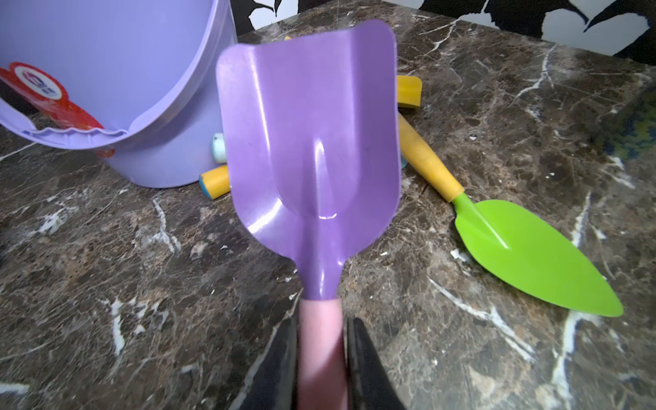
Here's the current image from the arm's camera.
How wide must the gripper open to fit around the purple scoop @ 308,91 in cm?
About 6.8 cm
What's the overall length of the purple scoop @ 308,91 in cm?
About 9.8 cm
